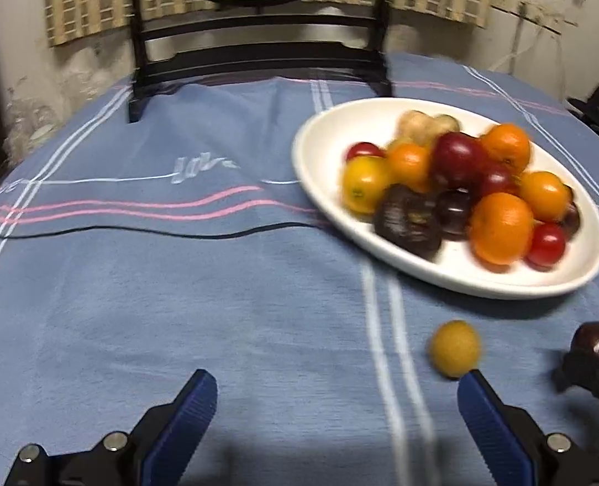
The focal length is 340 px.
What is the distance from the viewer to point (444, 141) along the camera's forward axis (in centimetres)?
19.6

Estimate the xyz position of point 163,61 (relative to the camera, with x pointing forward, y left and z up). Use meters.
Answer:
(0.414, 0.201, 0.266)

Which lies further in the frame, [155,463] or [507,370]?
[507,370]

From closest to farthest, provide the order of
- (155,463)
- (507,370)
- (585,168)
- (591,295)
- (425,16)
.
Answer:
(155,463) < (507,370) < (591,295) < (585,168) < (425,16)

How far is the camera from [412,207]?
0.601 feet

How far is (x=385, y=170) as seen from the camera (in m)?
0.204

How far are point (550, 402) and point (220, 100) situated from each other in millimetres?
434

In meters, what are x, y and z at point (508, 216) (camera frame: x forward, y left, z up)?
(0.169, -0.119, 0.018)

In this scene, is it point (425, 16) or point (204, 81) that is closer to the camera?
point (204, 81)

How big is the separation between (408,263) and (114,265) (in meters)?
0.177

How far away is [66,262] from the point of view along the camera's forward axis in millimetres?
198

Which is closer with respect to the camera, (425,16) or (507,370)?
(507,370)

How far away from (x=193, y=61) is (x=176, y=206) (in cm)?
30.4

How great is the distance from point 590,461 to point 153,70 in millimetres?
556

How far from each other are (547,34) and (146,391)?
150.2 cm

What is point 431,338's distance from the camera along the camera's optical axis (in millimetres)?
160

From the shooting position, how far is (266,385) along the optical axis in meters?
0.145

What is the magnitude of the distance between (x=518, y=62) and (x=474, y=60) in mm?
190

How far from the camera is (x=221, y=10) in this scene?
0.825 metres

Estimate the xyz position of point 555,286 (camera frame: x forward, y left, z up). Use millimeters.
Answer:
(144, -137, -20)

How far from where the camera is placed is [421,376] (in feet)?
0.483

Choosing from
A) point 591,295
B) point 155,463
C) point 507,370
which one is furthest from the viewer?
point 591,295

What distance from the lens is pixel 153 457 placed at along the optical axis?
6.5 centimetres
